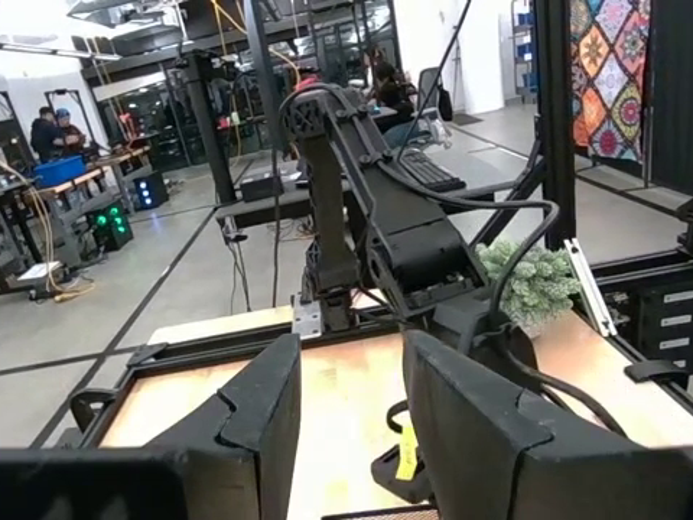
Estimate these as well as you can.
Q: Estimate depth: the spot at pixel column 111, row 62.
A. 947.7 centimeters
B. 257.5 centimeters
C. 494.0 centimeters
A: C
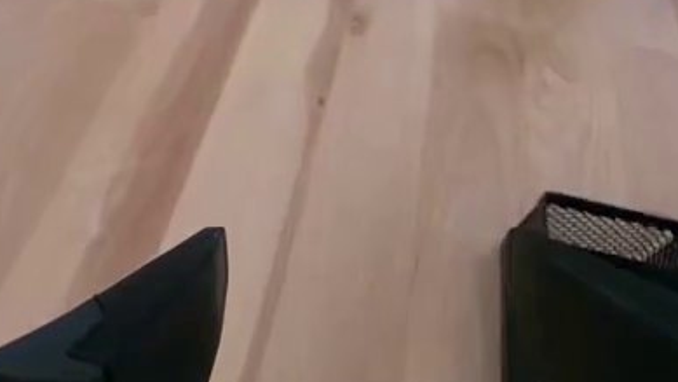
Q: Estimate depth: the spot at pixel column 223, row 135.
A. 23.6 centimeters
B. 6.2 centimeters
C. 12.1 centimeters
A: A
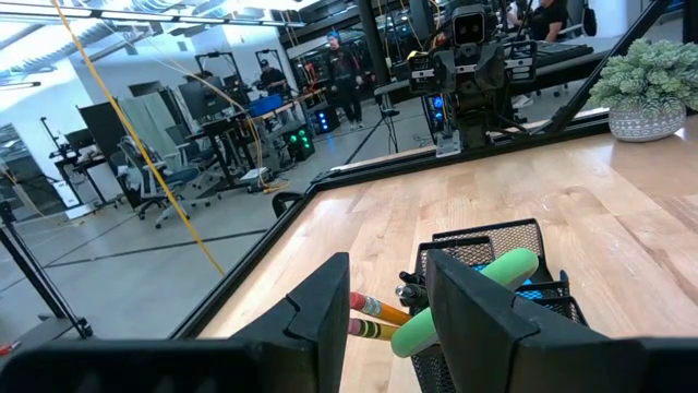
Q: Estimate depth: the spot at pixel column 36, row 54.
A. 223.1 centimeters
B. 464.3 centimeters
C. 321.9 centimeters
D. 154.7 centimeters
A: B
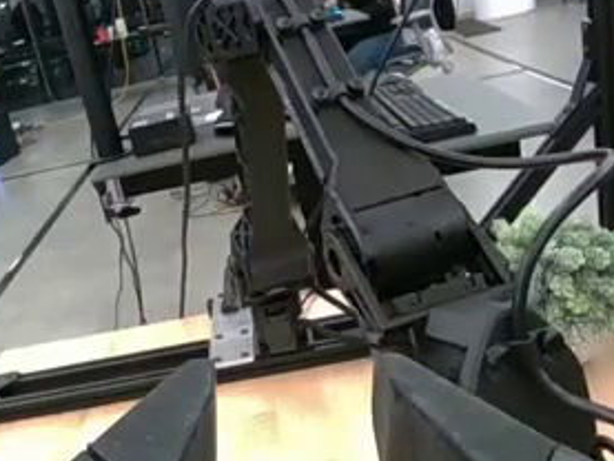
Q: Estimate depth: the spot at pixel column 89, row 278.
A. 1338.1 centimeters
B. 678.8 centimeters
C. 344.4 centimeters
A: C
